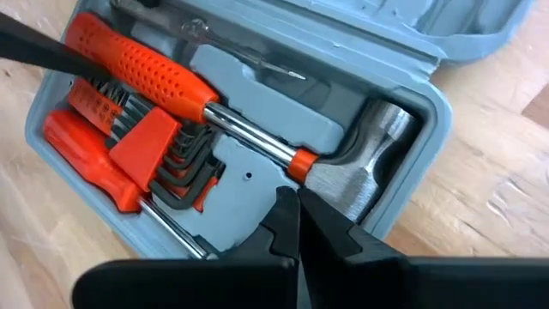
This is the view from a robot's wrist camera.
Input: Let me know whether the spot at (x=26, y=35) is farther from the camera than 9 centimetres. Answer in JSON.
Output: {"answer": true}
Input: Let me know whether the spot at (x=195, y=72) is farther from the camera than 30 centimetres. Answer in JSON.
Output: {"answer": false}
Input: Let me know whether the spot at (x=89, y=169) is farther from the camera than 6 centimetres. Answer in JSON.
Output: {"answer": true}
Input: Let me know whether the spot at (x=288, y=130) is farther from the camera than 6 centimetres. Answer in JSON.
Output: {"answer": true}
